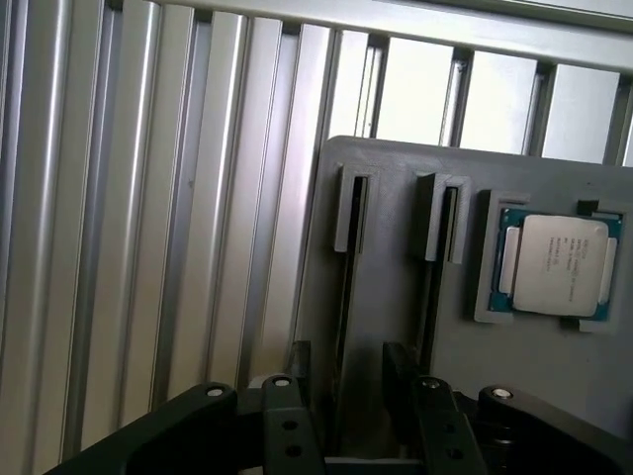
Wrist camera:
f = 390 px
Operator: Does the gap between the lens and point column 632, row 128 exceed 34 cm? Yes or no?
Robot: No
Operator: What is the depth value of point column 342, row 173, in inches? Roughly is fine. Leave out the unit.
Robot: 6
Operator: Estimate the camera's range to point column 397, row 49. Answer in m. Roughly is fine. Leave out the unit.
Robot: 0.18
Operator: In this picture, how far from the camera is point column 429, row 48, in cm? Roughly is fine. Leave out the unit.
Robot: 18
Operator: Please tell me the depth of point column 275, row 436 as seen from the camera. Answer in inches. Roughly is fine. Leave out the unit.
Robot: 3
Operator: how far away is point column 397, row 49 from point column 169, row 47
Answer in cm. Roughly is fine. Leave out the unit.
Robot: 10
